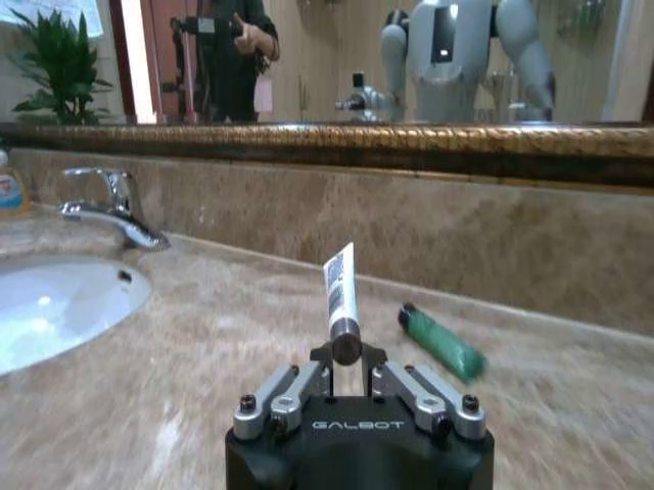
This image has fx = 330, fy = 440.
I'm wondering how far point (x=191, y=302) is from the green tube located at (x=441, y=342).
distance from the green tube located at (x=441, y=342) to point (x=191, y=302) is roughly 34.0 cm
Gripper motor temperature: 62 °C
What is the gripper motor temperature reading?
62 °C
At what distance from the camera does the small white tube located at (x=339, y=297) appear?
The camera's distance to the small white tube located at (x=339, y=297) comes out to 23.8 cm.
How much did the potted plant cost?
I can't tell the plant's price from the photo.
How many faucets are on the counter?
One faucet
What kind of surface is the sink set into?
The sink is set into a brownish, stone-look countertop.
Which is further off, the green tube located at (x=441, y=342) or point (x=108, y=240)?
Of the green tube located at (x=441, y=342) and point (x=108, y=240), the more remote from the camera is point (x=108, y=240).
